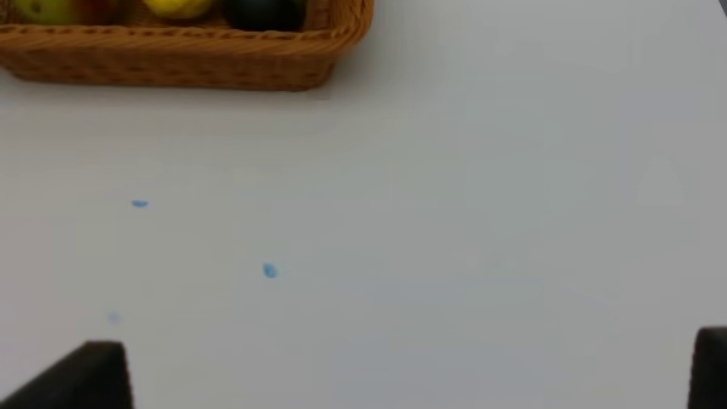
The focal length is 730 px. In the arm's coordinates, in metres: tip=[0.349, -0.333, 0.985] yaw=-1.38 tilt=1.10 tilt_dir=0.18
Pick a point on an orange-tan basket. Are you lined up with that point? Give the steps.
Orange-tan basket: at (181, 55)
Going straight down, the gripper lands: below the picture
Error right in the picture ≈ -0.140 m
Error up in the picture ≈ 0.340 m
Picture right, in the arm's axes = (cos(yaw), sin(yaw)) = (cos(-1.38), sin(-1.38)) = (0.190, -0.982)
Picture up, in the arm's axes = (-sin(yaw), cos(yaw)) = (0.982, 0.190)
Move = error right × picture right + error up × picture up = -0.140 × (0.190, -0.982) + 0.340 × (0.982, 0.190) = (0.307, 0.202) m
New position = tip + move = (0.349, -0.333) + (0.307, 0.202) = (0.656, -0.131) m
Distance to move = √(0.307² + 0.202²) = 0.367 m
Lined up (within 0.02 m)? 0.367 ≥ 0.02, so no
